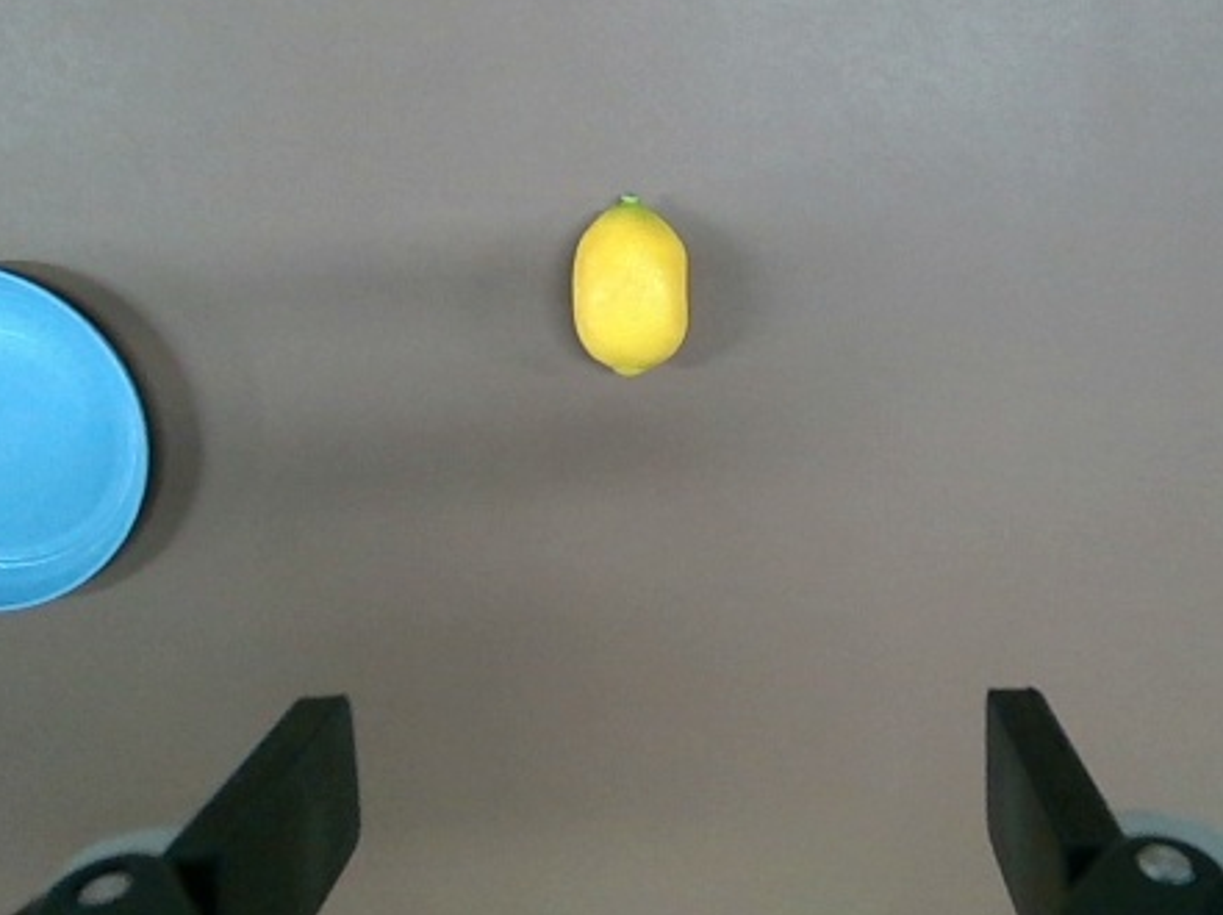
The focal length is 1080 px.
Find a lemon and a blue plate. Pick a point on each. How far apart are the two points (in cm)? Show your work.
Lemon: at (630, 270), depth ≈ 53.8 cm
Blue plate: at (1, 447), depth ≈ 60.5 cm
Difference in the image plane ≈ 37.9 cm
Depth difference = 60.5 - 53.8 = 6.7 cm
Total distance = √(difference in the image plane² + depth difference²) = √(37.9² + 6.7²) = 38.5 cm
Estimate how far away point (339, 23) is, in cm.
56.9
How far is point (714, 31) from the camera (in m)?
0.569
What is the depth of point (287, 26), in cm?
56.9
